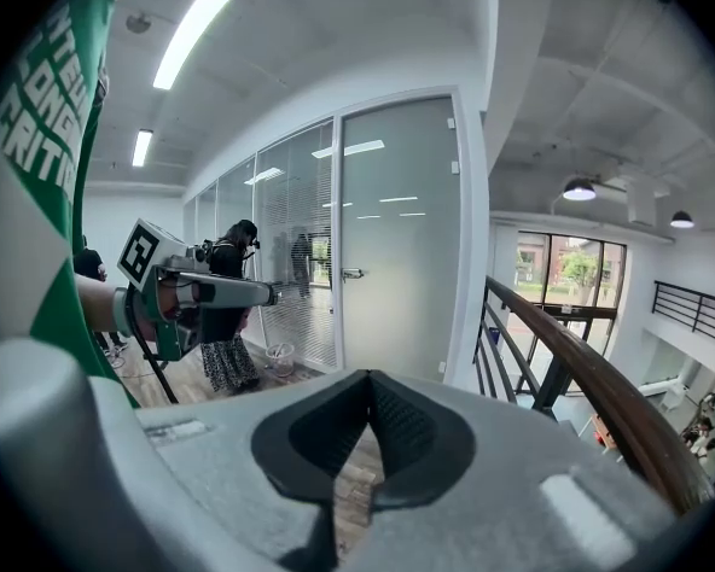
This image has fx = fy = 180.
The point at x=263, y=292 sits 19.8 centimetres from the camera.
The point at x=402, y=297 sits 123.2 centimetres from the camera.
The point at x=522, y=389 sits 322.7 centimetres from the camera.
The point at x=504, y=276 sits 311.7 centimetres from the camera.
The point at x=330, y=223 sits 136.2 centimetres from the camera.
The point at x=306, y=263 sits 154.9 centimetres from the camera.
